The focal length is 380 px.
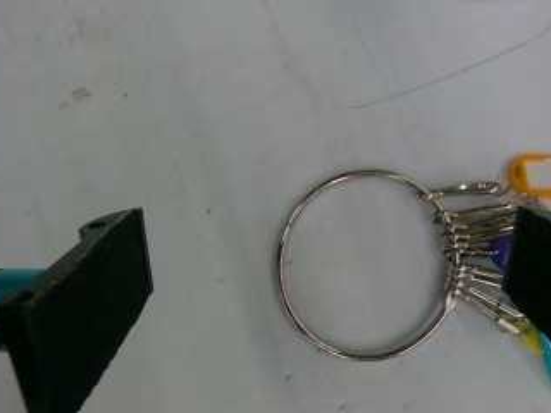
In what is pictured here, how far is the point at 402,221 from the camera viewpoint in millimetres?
175

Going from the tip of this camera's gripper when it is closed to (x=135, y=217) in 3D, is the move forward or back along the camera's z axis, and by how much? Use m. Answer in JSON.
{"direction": "back", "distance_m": 0.021}

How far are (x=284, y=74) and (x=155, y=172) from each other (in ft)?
0.25

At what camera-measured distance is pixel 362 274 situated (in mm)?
174

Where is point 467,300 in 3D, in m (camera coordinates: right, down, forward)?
(0.089, 0.043, 0.170)

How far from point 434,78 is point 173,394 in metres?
0.19

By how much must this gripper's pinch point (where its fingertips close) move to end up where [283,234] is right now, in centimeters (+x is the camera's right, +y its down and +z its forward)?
(-0.8, 0.7, 6.2)

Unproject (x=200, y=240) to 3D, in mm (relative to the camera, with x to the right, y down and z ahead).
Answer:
(-35, 16, 175)

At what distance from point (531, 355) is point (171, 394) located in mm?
168

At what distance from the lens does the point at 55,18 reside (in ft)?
0.59

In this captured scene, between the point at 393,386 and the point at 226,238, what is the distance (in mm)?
103

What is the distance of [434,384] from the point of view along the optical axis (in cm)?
17.1

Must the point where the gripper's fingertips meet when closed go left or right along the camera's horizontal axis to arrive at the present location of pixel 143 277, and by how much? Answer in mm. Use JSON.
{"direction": "left", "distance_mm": 45}

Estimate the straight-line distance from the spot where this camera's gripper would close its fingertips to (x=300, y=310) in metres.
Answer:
0.07

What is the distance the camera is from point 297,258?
0.17 metres

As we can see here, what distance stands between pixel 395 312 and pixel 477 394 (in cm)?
5.4

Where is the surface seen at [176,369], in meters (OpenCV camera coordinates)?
(-0.045, 0.074, 0.171)

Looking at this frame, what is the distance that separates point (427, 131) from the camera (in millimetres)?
178

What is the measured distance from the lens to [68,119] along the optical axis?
0.18 m

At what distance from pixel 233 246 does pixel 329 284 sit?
48 millimetres

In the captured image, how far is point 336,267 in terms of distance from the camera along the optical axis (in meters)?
0.17

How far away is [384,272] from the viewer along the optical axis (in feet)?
0.57
